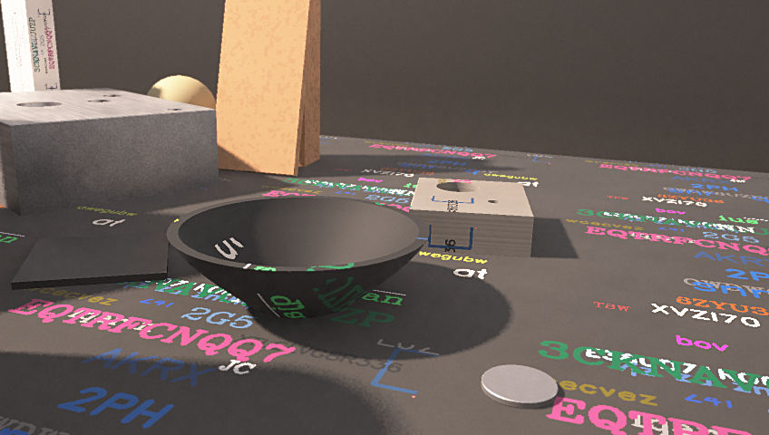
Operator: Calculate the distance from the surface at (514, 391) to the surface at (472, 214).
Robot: approximately 13.0 cm
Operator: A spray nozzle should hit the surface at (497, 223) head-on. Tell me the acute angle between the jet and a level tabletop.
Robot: approximately 0 deg
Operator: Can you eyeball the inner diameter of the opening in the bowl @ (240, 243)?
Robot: approximately 8.8 cm
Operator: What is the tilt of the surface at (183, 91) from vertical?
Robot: approximately 41 deg
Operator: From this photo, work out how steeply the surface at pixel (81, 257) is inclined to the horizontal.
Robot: approximately 0 deg
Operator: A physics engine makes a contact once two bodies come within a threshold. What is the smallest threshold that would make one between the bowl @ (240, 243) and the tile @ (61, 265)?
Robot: approximately 2.3 cm
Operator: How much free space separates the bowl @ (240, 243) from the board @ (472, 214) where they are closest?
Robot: approximately 2.9 cm
